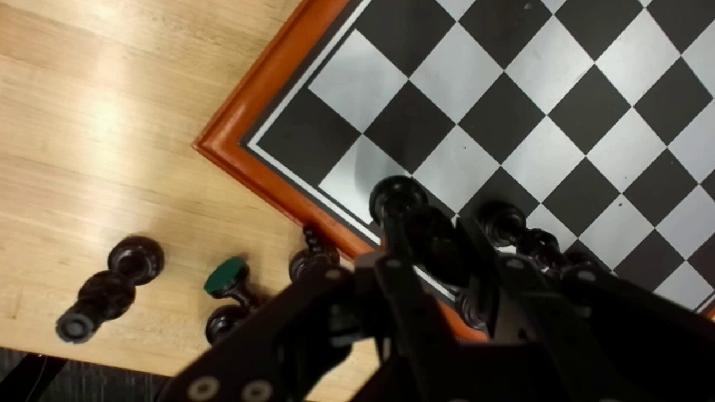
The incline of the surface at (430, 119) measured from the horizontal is 2°.
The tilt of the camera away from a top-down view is 17°.
